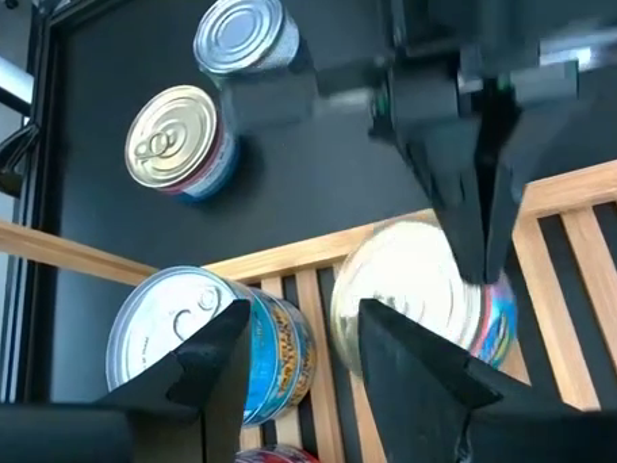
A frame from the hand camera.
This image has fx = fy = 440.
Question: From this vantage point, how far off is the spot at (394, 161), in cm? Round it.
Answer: 31 centimeters

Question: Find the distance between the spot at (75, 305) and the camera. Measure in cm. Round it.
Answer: 38 centimeters

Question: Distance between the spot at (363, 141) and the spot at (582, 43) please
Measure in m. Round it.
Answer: 0.17 meters

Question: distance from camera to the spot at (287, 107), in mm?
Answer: 139 millimeters

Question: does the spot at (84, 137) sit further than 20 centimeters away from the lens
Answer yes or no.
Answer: Yes

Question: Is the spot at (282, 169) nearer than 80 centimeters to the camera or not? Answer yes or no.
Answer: Yes

